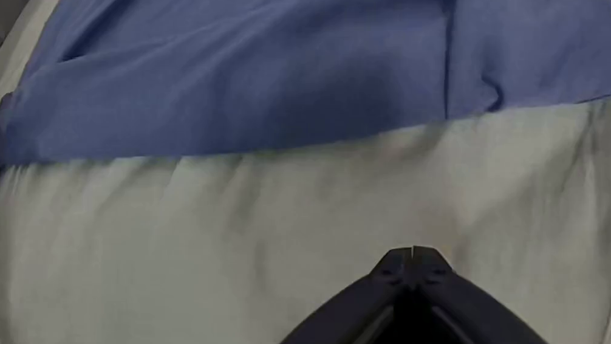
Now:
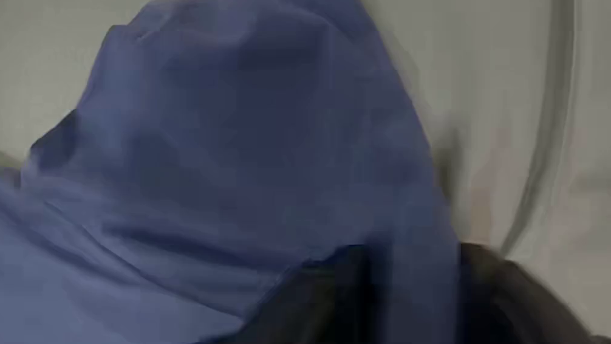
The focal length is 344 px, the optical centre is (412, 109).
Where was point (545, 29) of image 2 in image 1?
out of view
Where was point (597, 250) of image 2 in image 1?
out of view
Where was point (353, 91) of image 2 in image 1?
out of view
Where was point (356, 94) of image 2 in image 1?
out of view
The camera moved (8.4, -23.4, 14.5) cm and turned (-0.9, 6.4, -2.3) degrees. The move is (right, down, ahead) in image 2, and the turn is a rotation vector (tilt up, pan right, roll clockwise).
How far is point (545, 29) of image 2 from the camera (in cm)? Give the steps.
Match in image 1: out of view, so can't triangulate
Depth ≈ 14.8 cm
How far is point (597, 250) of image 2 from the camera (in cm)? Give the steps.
Match in image 1: out of view, so can't triangulate
Depth ≈ 10.6 cm
